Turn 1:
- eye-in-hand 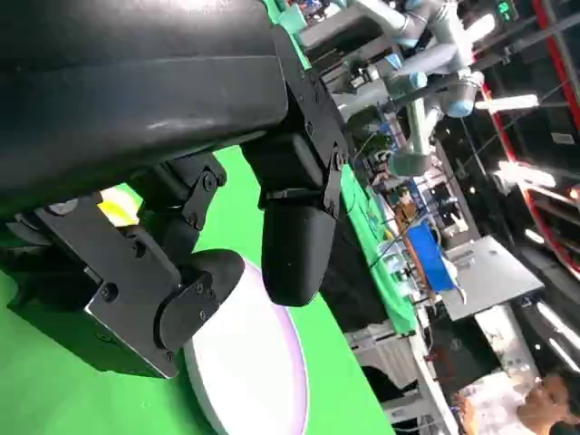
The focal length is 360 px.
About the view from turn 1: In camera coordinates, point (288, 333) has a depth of 429 mm.
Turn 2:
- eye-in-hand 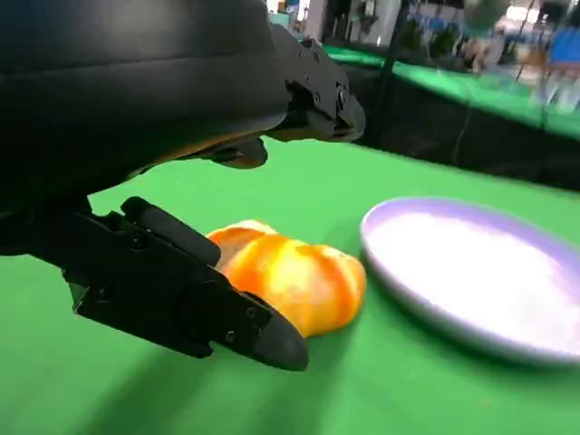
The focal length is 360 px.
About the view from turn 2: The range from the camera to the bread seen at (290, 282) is 180 mm.
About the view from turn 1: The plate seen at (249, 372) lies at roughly 348 mm from the camera.
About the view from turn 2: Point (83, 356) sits 176 mm from the camera.
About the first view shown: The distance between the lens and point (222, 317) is 347 mm.
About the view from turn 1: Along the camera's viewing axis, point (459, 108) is 1742 mm out.
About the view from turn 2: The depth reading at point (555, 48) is 963 mm.
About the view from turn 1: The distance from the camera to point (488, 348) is 1558 mm.
